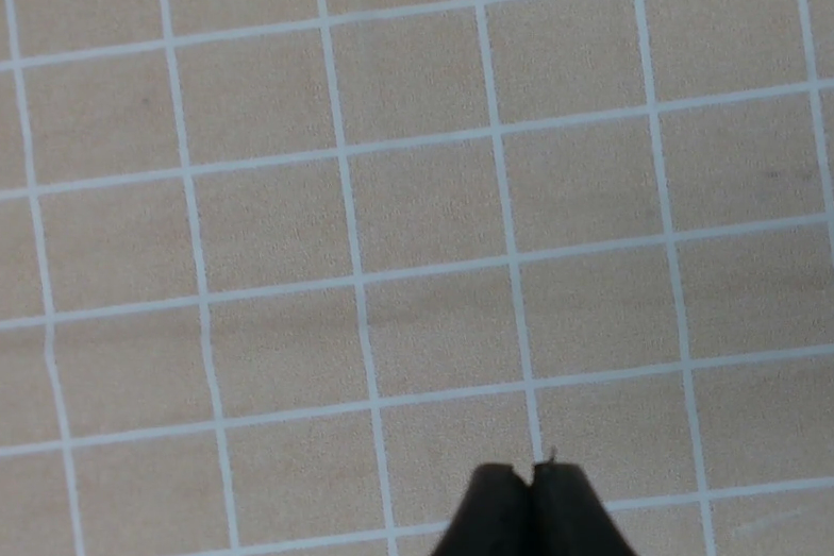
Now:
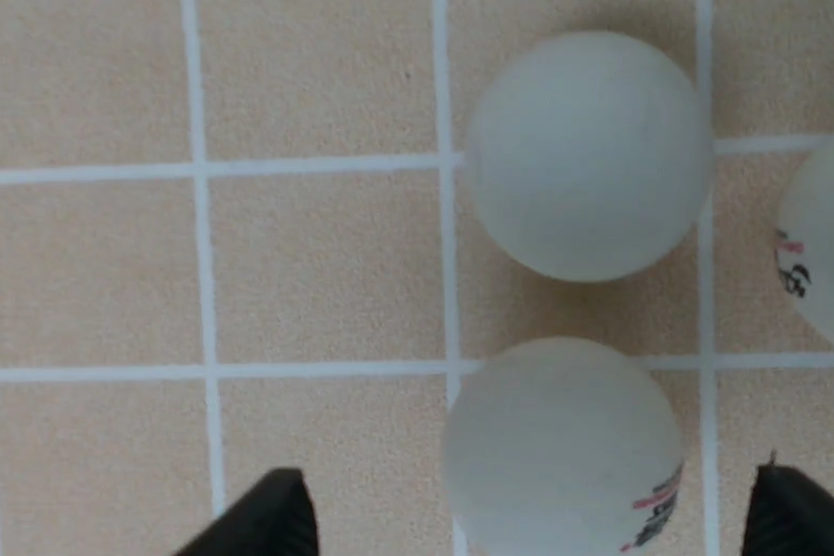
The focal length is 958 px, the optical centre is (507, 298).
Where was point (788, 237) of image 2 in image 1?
out of view
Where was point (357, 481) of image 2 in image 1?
out of view
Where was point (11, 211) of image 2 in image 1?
out of view
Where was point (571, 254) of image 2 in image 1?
out of view
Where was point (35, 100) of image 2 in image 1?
out of view
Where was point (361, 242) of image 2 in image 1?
out of view
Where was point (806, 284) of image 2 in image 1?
out of view
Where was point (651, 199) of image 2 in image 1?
out of view
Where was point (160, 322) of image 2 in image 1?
out of view
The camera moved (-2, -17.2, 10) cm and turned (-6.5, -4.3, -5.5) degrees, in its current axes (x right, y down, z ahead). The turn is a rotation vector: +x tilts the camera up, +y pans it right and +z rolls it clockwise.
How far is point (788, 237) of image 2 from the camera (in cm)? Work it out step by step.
In image 1: out of view, so can't triangulate
Depth by eye ≈ 14.9 cm
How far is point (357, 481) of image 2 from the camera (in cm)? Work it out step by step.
In image 1: out of view, so can't triangulate
Depth by eye ≈ 18.5 cm
